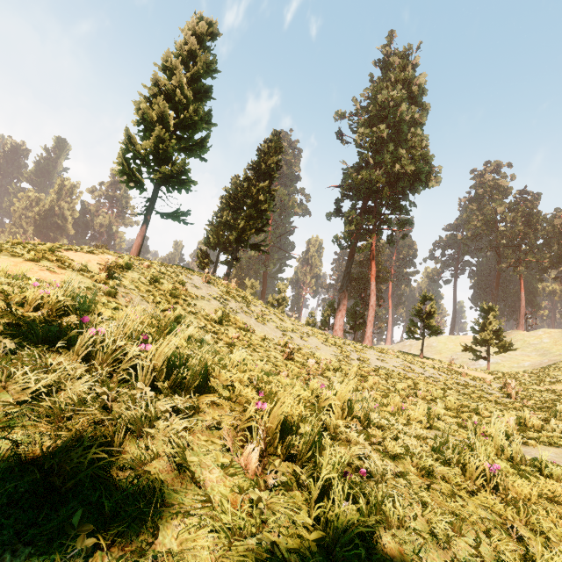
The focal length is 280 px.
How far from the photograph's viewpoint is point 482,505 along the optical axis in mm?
2357

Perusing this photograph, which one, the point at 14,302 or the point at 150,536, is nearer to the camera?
the point at 150,536

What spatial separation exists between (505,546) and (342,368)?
11.7 m

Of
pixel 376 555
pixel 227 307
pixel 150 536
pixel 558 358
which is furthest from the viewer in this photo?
pixel 558 358

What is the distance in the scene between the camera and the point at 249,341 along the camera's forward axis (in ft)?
40.4

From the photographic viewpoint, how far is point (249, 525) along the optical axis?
1.33 metres

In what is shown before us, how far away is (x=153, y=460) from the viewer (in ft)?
4.81

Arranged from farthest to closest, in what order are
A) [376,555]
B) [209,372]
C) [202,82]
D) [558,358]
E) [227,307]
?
[558,358] > [202,82] > [227,307] > [209,372] > [376,555]

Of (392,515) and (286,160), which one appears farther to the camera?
(286,160)

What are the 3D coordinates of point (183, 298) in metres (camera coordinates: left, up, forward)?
(4.14, -0.73, 11.98)

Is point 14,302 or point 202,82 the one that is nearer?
point 14,302

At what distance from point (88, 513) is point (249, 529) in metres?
0.69

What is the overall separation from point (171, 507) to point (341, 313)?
110ft

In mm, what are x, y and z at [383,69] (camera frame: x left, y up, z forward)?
(-14289, 29499, 39250)

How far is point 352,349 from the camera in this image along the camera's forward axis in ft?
58.6

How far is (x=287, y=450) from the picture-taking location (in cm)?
193

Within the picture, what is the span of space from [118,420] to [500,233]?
75.3 metres

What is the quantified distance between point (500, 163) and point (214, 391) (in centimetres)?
8592

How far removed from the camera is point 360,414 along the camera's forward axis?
315 centimetres

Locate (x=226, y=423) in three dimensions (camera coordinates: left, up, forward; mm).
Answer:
(414, -1075, 2117)

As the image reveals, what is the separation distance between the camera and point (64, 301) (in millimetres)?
2951

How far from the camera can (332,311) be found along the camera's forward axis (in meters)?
39.1

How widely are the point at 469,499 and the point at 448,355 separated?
55196 millimetres
